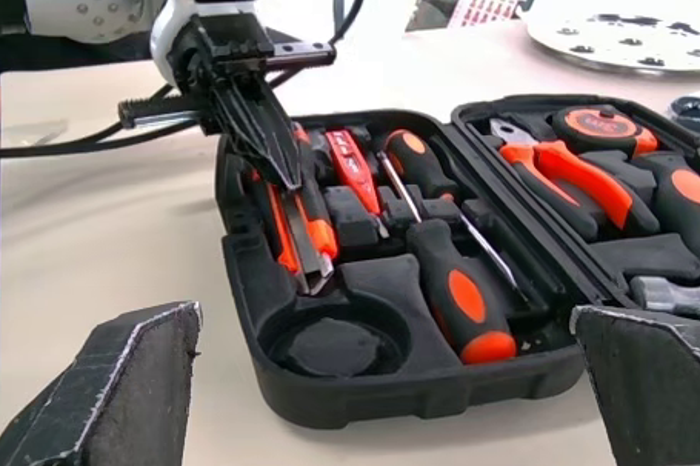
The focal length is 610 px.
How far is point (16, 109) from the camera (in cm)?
48.7
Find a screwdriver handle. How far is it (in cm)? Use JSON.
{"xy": [466, 308], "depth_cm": 25.1}
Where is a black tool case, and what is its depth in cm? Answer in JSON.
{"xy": [357, 352], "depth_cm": 24.3}
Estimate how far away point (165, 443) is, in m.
0.081
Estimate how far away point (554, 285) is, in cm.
27.0
